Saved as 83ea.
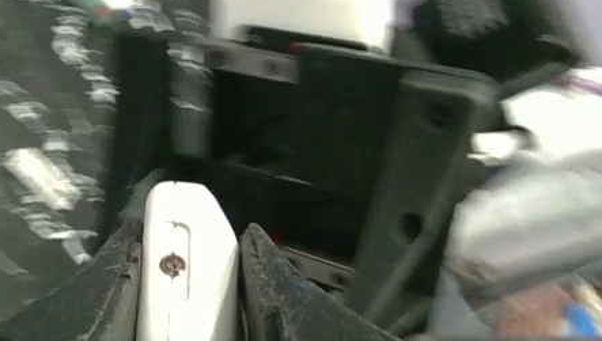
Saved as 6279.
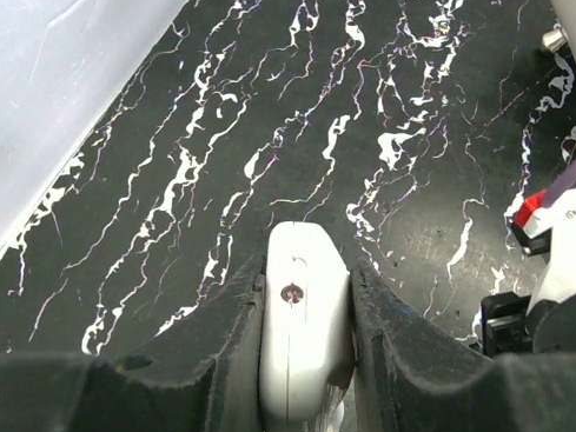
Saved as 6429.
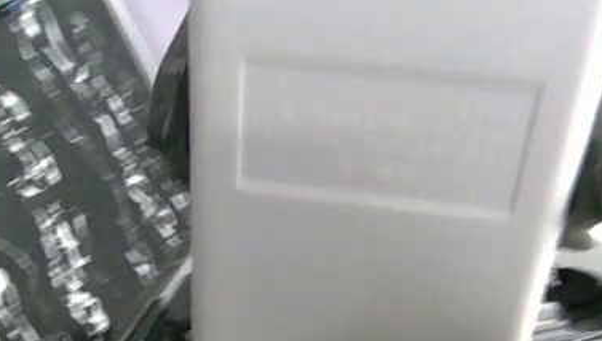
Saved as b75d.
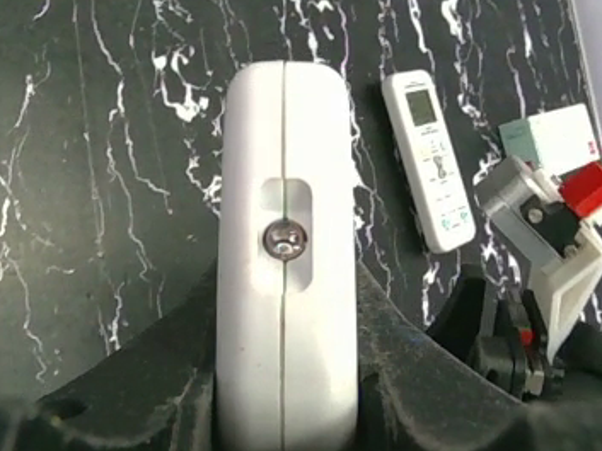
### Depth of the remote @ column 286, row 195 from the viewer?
~3.6 in.

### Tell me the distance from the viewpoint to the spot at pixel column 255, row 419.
~3.5 in.

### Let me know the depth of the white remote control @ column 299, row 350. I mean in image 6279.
~4.2 in.

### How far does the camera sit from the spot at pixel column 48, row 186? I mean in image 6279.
~17.9 in.

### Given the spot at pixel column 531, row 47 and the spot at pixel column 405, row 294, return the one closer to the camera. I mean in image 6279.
The spot at pixel column 405, row 294.

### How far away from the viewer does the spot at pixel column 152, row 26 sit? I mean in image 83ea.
~25.1 in.

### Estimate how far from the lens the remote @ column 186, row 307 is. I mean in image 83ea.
~4.2 in.

